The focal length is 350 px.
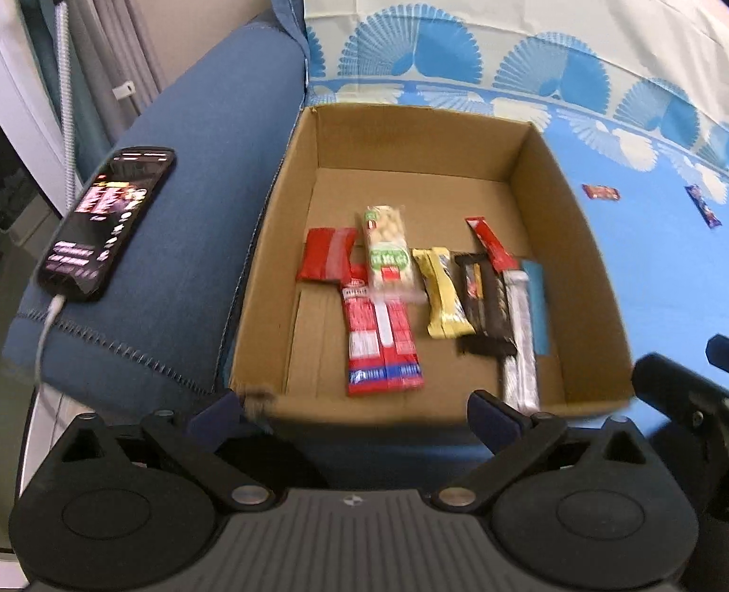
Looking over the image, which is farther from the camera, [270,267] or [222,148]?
[222,148]

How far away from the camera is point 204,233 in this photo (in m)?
0.28

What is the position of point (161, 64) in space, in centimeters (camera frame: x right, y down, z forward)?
(-57.5, -67.5, 72.0)

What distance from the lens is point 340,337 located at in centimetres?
32.8

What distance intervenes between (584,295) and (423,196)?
23.3cm

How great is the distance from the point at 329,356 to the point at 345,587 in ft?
0.93

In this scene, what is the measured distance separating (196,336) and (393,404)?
17.7cm

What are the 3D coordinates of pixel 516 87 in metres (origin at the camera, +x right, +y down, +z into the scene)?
(0.308, -0.422, 0.572)

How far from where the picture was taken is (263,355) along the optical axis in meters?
0.26

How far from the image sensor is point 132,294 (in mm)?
218

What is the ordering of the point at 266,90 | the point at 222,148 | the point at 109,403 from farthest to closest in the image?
the point at 266,90, the point at 222,148, the point at 109,403

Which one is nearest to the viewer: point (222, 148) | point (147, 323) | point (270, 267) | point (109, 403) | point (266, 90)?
point (109, 403)

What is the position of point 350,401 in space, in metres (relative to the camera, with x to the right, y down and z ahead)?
(-0.012, 0.092, 0.297)

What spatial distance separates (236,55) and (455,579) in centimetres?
61.6

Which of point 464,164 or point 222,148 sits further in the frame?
point 464,164

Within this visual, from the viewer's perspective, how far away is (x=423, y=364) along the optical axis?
12.41 inches

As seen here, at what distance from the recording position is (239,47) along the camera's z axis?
0.45 m

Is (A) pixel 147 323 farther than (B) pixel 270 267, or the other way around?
(B) pixel 270 267

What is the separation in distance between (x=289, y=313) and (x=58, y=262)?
21.6 cm

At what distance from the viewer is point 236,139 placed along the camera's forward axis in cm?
34.1

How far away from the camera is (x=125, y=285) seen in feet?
0.71

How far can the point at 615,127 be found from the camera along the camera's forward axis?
57.6 cm

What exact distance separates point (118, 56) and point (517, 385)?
1.02m
